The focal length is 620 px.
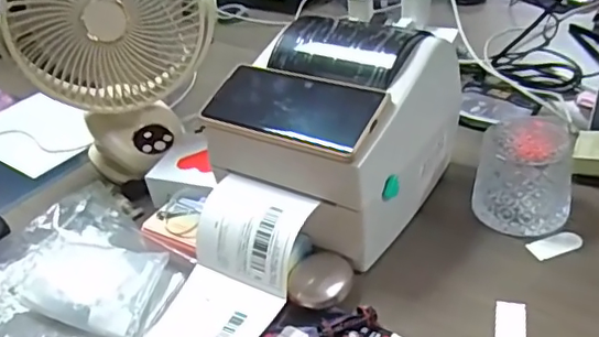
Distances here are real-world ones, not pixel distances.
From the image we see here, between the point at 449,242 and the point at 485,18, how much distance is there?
550 mm

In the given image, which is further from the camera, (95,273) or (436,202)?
(436,202)

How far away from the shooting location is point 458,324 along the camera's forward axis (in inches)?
20.05

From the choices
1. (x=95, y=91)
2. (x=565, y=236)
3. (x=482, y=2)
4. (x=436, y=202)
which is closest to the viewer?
(x=565, y=236)

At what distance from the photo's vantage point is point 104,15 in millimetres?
621

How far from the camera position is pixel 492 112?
2.481ft

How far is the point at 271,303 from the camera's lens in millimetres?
516

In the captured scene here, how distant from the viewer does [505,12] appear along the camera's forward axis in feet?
3.356

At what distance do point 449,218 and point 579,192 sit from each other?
0.133 metres

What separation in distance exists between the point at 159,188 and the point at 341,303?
0.806 ft

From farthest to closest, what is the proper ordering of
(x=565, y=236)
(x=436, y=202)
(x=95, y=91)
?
1. (x=95, y=91)
2. (x=436, y=202)
3. (x=565, y=236)

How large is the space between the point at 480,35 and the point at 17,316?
0.751 meters

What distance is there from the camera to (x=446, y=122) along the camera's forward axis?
0.616 meters

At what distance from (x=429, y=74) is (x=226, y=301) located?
27.0 centimetres

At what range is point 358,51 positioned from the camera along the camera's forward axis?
0.560 m

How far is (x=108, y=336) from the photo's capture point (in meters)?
0.518

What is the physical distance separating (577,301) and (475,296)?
8.1 centimetres

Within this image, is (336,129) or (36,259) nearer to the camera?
(336,129)

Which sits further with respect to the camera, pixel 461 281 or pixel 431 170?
pixel 431 170

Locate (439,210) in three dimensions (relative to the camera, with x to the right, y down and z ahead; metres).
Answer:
(0.143, 0.043, 0.629)

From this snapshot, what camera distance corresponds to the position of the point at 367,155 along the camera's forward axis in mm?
494

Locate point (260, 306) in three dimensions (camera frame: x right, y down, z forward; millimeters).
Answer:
(-33, 116, 518)

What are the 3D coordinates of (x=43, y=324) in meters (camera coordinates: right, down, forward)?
(-0.229, 0.139, 0.553)
